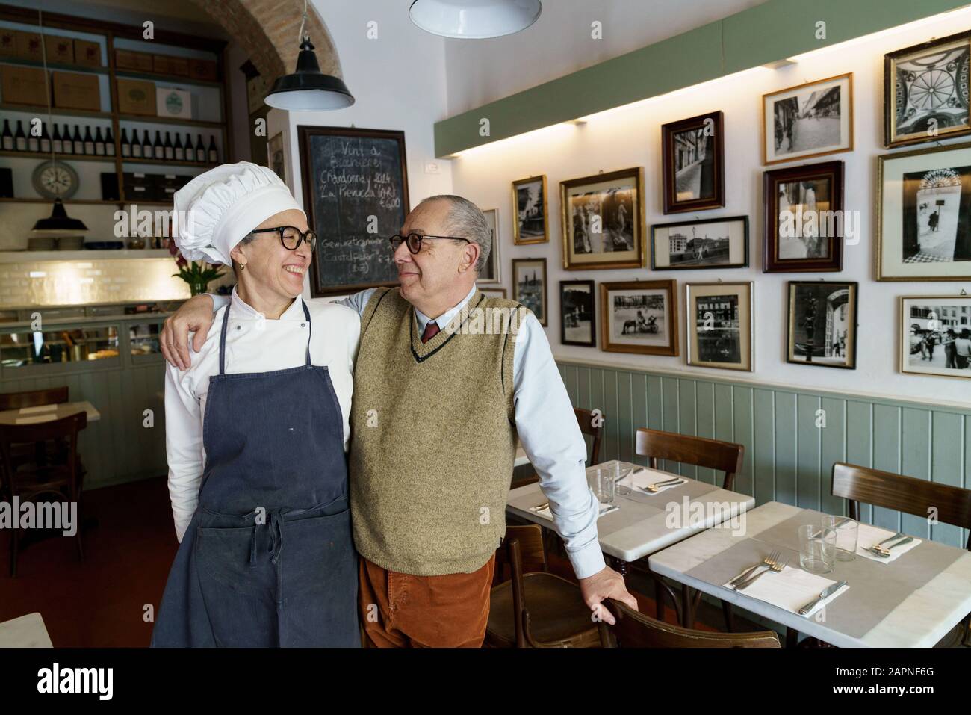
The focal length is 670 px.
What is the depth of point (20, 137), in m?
6.734
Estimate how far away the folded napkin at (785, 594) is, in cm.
203.1
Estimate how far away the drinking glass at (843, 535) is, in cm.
229.5
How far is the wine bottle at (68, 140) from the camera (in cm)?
694.9
